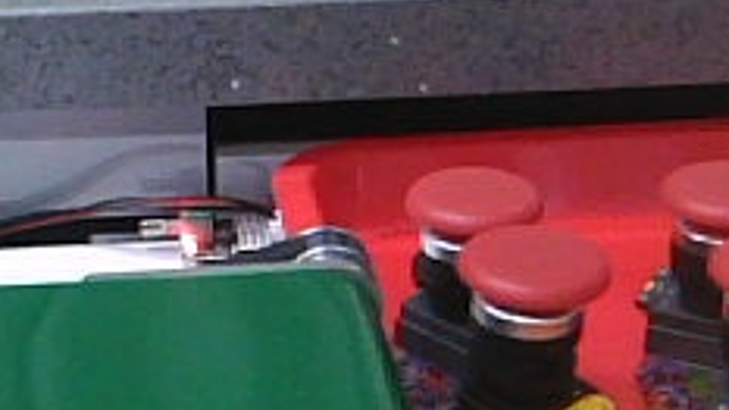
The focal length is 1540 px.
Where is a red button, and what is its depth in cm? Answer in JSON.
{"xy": [533, 270], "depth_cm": 39.4}
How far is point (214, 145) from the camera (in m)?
0.592
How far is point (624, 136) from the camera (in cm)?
57.6
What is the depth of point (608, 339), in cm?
50.9
